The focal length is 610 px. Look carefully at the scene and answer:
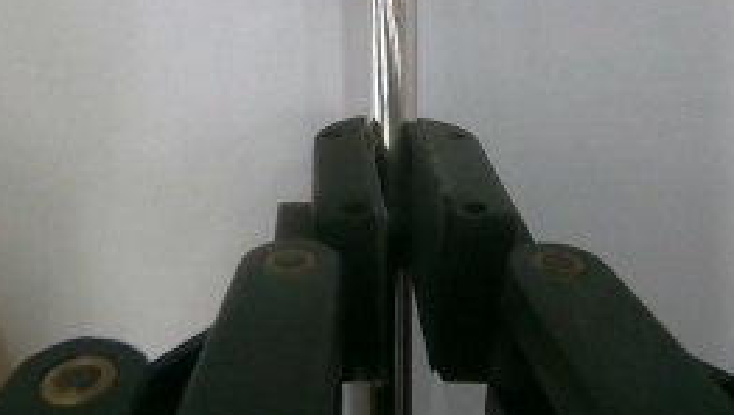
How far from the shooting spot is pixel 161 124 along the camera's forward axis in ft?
0.36

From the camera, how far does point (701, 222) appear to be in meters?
0.11

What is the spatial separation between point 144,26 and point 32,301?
0.05 metres

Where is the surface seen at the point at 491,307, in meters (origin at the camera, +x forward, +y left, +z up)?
(0.085, -0.017, -0.014)

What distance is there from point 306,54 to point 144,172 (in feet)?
0.12

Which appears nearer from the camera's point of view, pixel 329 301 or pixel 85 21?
pixel 329 301

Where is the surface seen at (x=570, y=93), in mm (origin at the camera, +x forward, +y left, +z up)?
(109, -36, 20)

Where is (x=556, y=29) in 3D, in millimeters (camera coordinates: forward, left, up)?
(109, -33, 31)

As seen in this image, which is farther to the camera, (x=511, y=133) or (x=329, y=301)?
(x=511, y=133)

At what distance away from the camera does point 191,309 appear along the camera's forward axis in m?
0.11

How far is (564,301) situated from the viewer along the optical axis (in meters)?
0.07

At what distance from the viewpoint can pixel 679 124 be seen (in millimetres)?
110

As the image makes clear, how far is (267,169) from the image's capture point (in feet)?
0.36

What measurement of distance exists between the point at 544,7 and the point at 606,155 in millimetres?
28

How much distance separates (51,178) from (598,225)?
3.92 inches

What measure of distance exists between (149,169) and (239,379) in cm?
6.2

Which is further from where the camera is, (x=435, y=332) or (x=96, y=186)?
(x=96, y=186)

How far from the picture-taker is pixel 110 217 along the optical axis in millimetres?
110

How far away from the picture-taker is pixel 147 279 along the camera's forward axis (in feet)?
0.36

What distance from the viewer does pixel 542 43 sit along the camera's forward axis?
10.9cm
